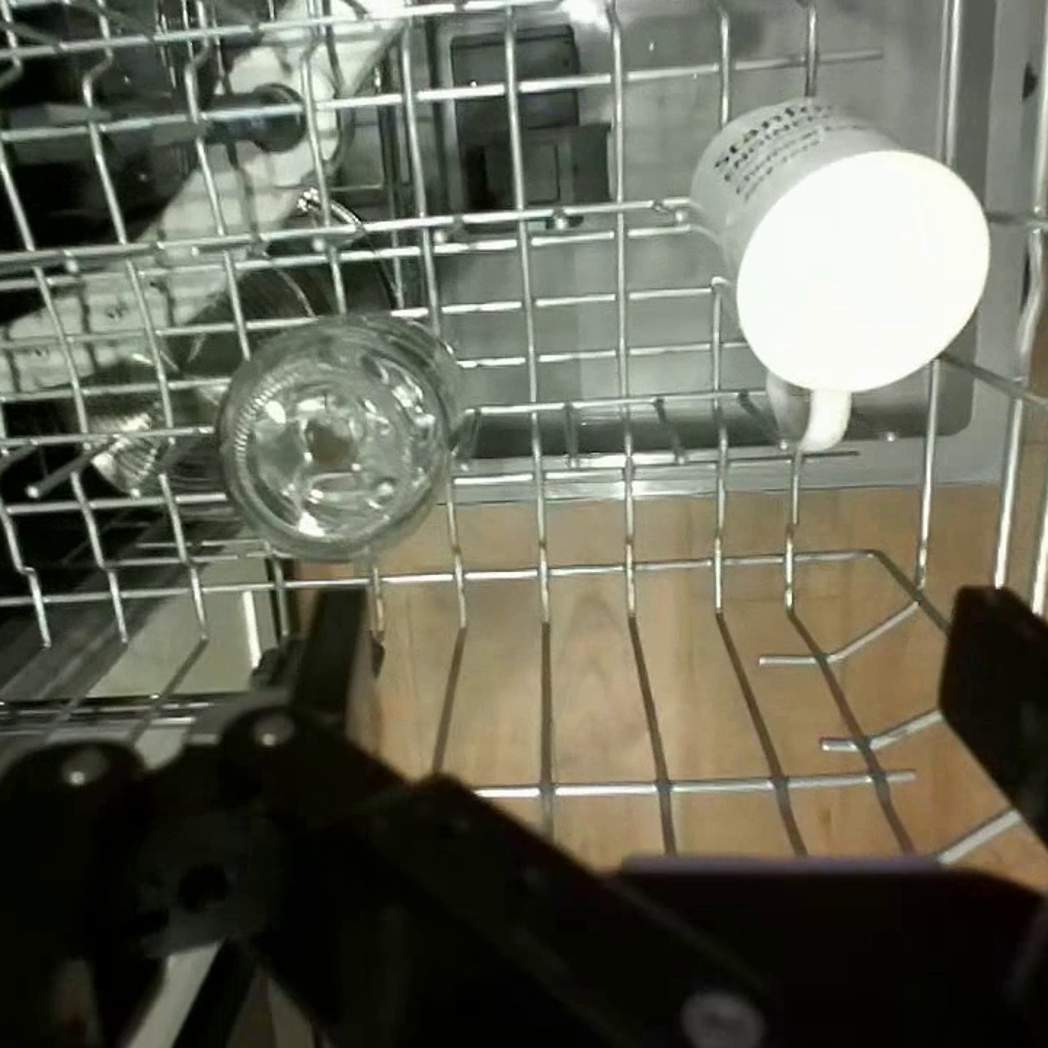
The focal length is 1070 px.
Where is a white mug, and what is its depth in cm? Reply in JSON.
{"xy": [843, 220], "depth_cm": 33.9}
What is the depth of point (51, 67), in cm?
45.2
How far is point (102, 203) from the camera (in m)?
0.478
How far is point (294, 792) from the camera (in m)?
0.105
